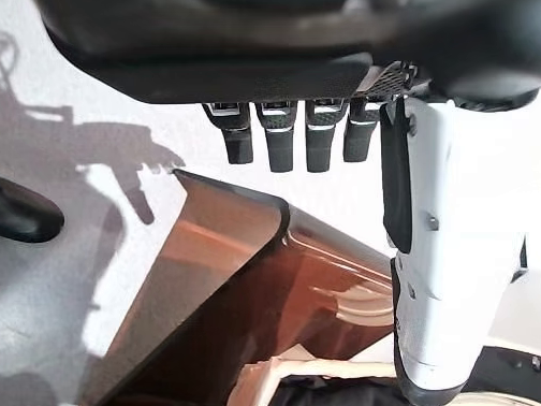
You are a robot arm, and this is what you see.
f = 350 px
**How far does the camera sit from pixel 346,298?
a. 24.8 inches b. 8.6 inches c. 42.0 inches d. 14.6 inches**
d

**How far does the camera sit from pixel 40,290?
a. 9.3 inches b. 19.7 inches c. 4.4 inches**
b

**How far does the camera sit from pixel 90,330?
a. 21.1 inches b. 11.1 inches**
a

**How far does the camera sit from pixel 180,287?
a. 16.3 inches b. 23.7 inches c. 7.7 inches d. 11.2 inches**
b

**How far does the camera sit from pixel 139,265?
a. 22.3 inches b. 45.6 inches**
a

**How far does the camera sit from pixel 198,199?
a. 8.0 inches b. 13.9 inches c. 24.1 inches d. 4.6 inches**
c

